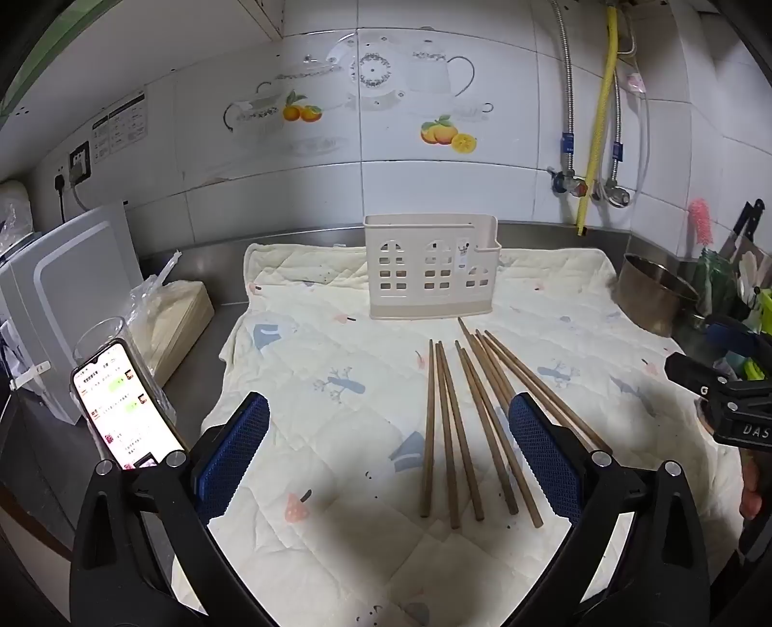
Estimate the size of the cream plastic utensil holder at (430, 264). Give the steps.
True span ≈ 18.6 cm
Edges: (367, 267), (497, 263)
Apparent span = sqrt((497 - 367)^2 + (267 - 263)^2) = 130 px
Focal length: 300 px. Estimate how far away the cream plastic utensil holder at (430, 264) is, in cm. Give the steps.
Distance = focal length * true span / apparent span = 300 * 18.6 / 130 = 42.9 cm
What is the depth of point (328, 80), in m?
0.36
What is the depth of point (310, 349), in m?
0.38
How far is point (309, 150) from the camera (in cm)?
42.2
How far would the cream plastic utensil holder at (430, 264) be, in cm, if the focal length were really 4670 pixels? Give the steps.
Distance = focal length * true span / apparent span = 4670 * 18.6 / 130 = 668.2 cm
